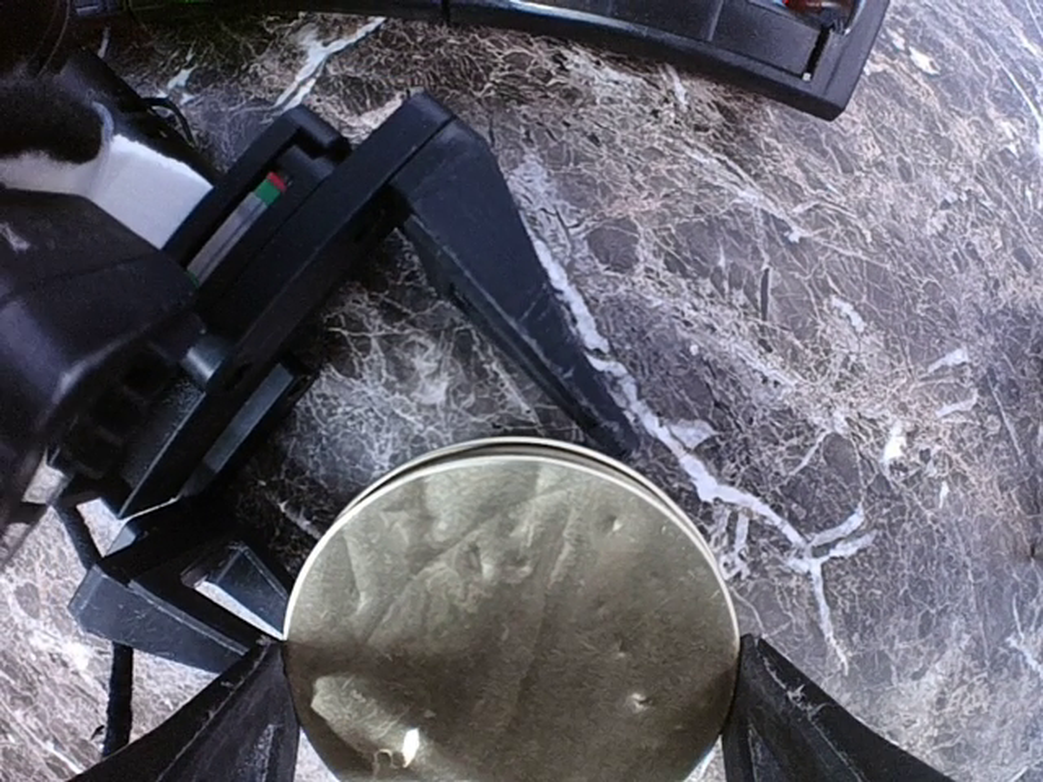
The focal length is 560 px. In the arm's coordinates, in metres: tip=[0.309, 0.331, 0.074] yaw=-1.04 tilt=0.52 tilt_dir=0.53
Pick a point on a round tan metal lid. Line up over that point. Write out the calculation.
Round tan metal lid: pixel (509, 618)
Spot straight below the gripper: (508, 675)
Offset right in the picture ≈ 0.000 m
Offset up in the picture ≈ 0.014 m
Picture right, in the arm's axes = (cos(yaw), sin(yaw)) = (cos(-1.04), sin(-1.04)) = (0.506, -0.862)
Picture up, in the arm's axes = (-sin(yaw), cos(yaw)) = (0.862, 0.506)
Move = offset right × picture right + offset up × picture up = 0.000 × (0.506, -0.862) + 0.014 × (0.862, 0.506) = (0.012, 0.007) m
Goal = tip + move = (0.309, 0.331) + (0.012, 0.007) = (0.321, 0.338) m
Distance to move = √(0.012² + 0.007²) = 0.014 m
Lined up before moving (within 0.02 m)? 0.014 < 0.02, so yes
